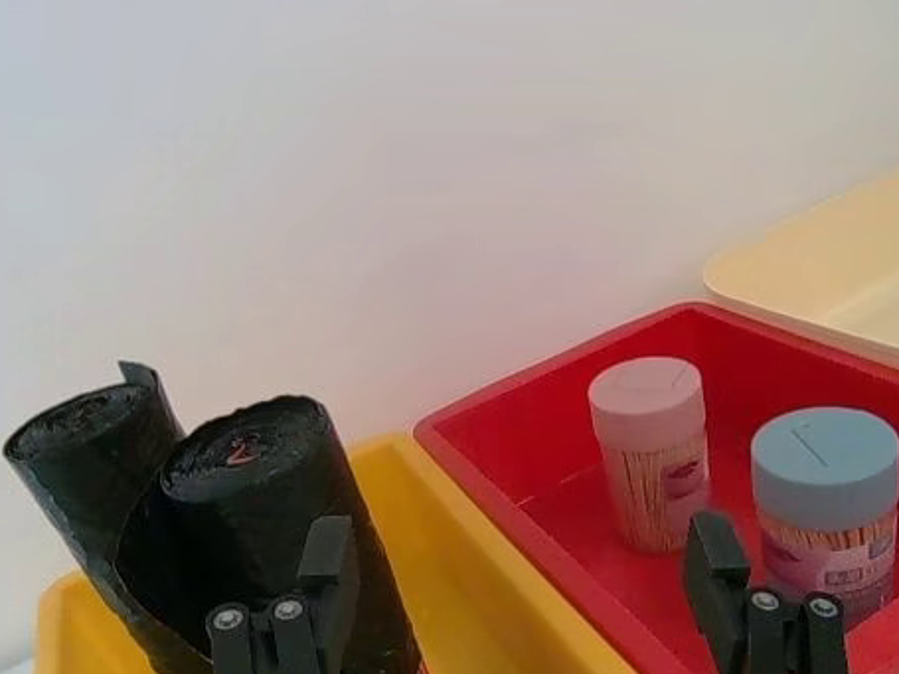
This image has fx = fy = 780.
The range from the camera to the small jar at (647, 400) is 33.4 centimetres.
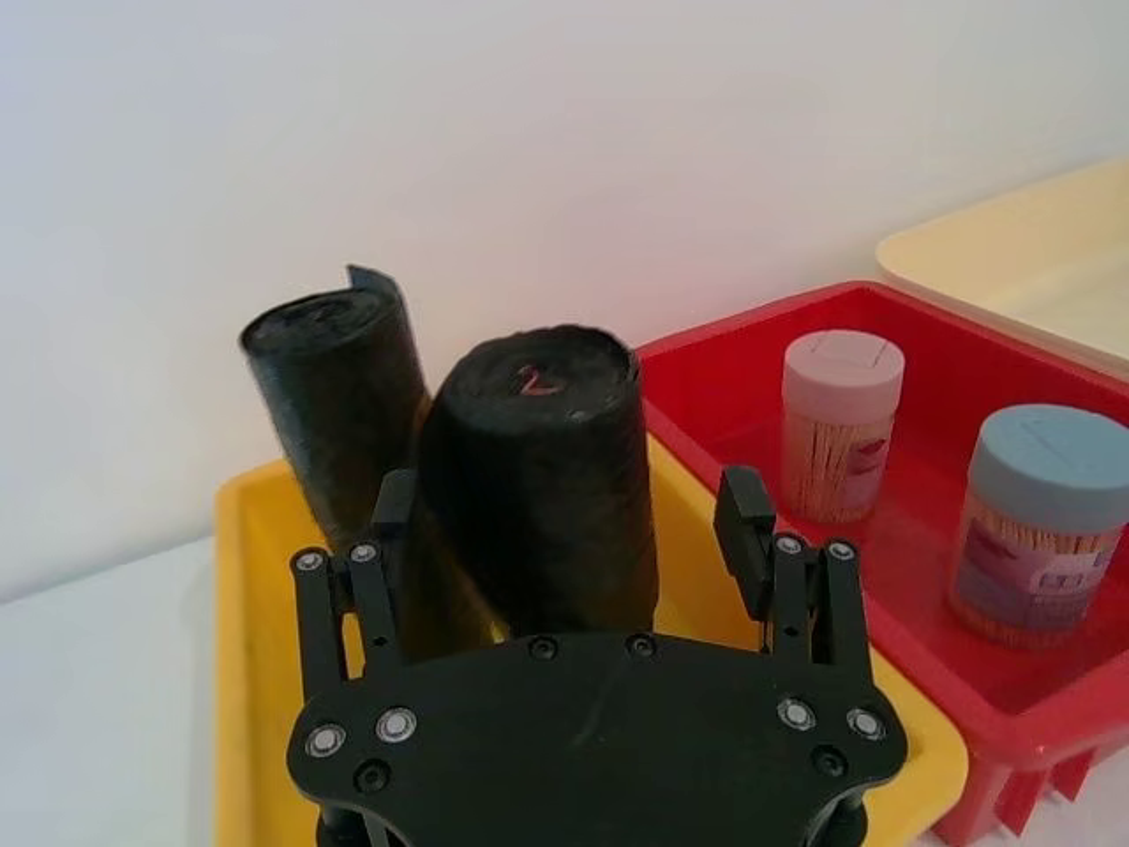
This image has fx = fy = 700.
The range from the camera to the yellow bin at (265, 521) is 29.7 centimetres.
